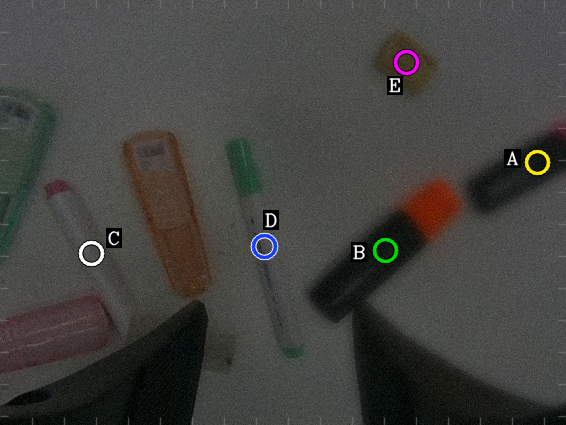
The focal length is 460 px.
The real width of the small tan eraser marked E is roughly 3.4 centimetres.
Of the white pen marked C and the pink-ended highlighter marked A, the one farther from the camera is the pink-ended highlighter.
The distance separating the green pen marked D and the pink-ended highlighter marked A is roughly 18.5 centimetres.
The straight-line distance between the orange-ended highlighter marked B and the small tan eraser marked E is 11.1 centimetres.
